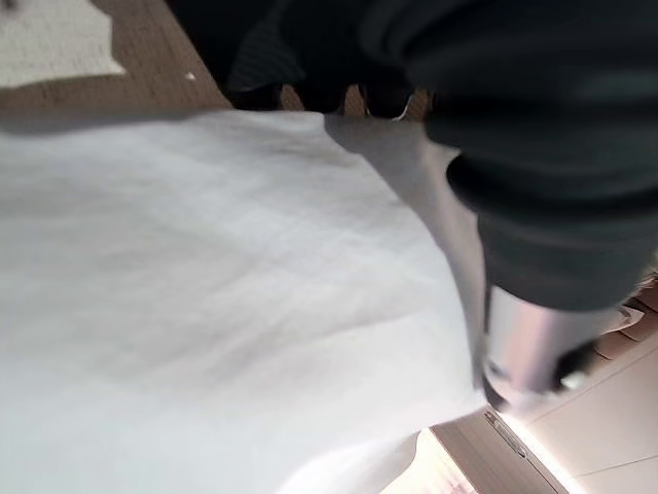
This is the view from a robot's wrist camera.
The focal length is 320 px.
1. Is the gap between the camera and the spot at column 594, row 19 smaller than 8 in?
Yes.
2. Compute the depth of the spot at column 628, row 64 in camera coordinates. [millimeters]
104 mm.
